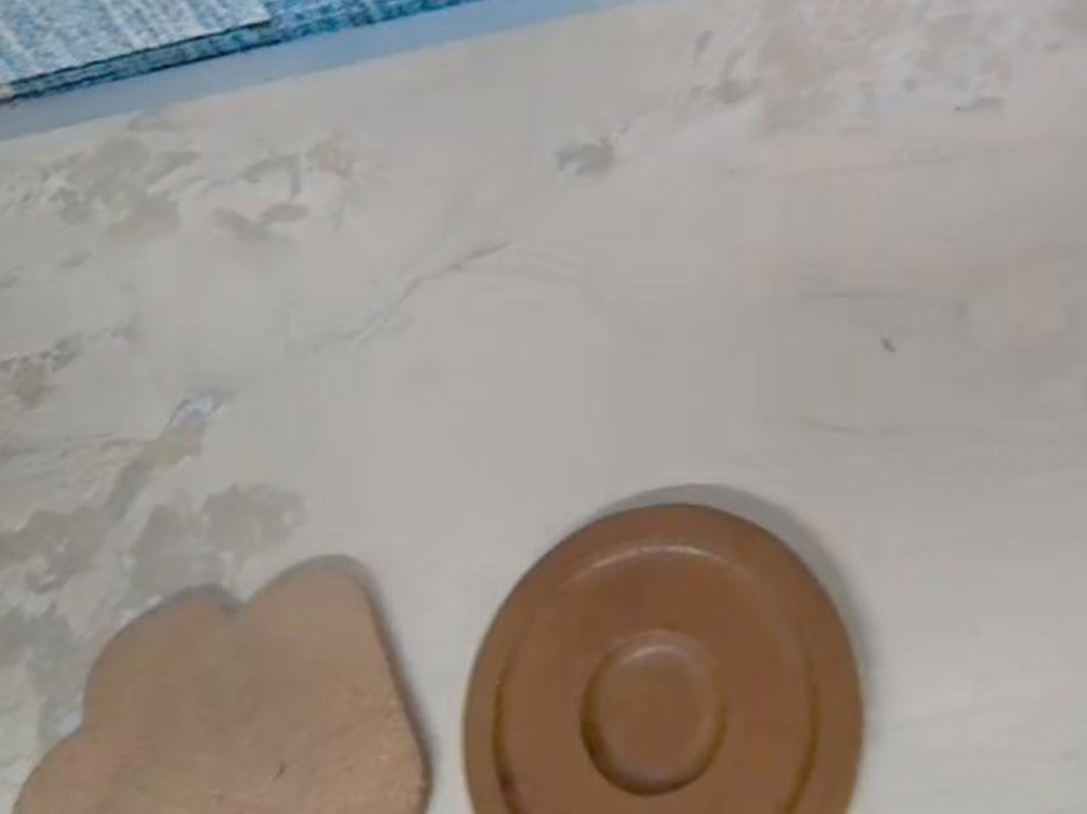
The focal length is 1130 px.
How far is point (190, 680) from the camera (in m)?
0.34
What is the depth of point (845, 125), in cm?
38.8
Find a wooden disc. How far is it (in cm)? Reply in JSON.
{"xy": [660, 696], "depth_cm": 30.7}
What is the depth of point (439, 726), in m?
0.32
